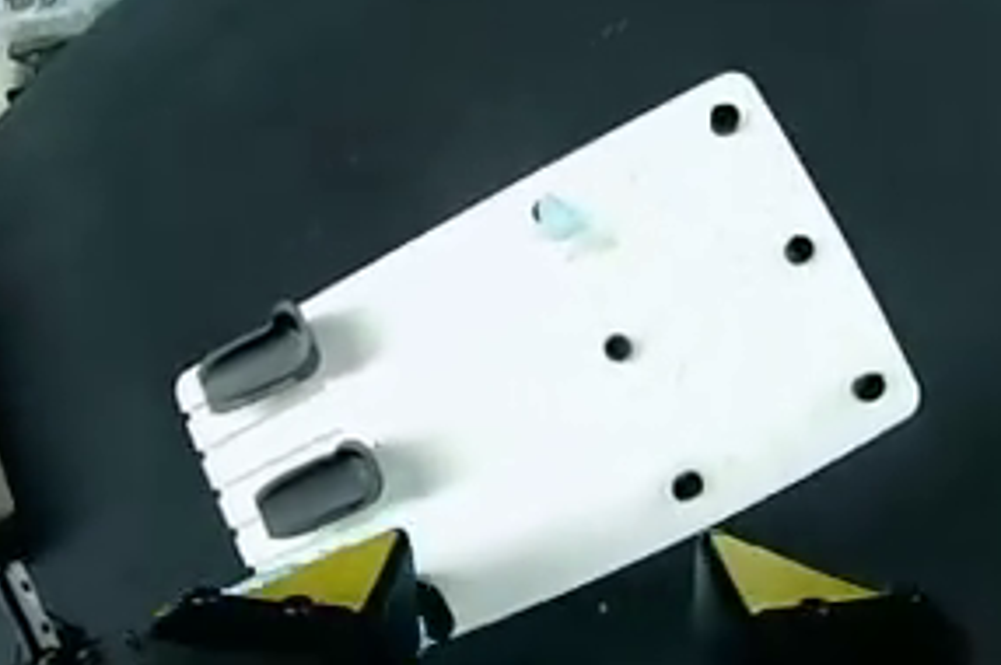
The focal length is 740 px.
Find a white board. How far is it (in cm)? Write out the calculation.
Location: (530, 449)
Endpoints: (450, 221), (631, 561)
Span in the image = sqrt((631 - 450)**2 + (561 - 221)**2) = 385 px
Real span ~ 15.9 cm
Depth = focal length * real span / span in the image = 740 * 15.9 / 385 = 30.6 cm
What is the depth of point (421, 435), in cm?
29.8
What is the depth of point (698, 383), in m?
0.282
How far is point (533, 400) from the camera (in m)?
0.292
